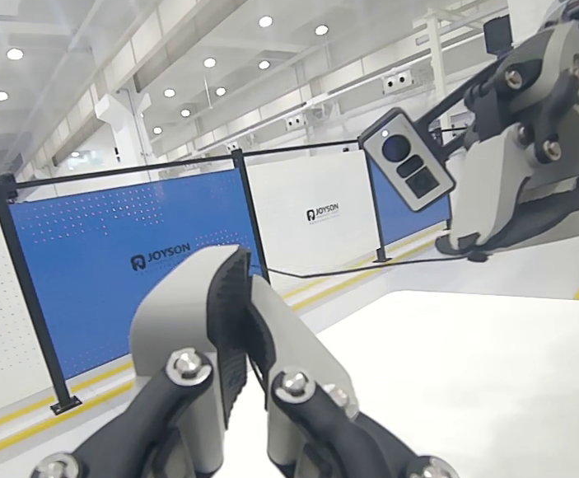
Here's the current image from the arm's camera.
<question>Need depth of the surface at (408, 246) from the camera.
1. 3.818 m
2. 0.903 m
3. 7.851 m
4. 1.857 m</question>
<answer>1.</answer>
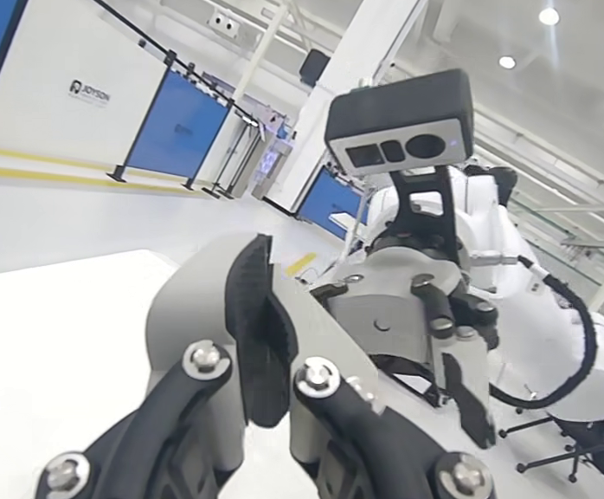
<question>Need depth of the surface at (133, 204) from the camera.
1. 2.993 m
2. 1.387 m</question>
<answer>1.</answer>
